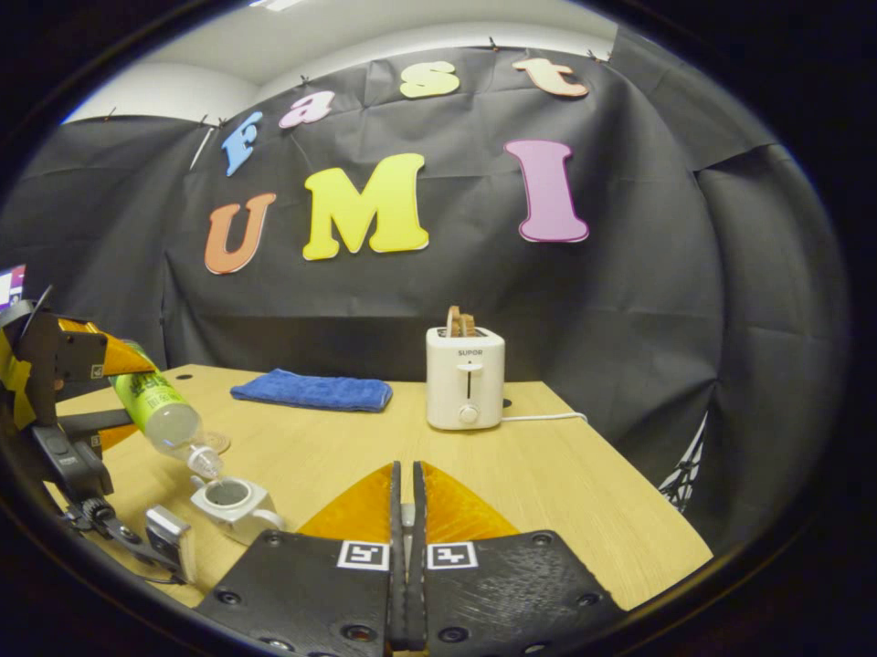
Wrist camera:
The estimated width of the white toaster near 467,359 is 11.8 cm.
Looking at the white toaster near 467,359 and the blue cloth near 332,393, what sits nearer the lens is the white toaster.
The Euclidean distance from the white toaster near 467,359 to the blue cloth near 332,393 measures 29.3 cm.
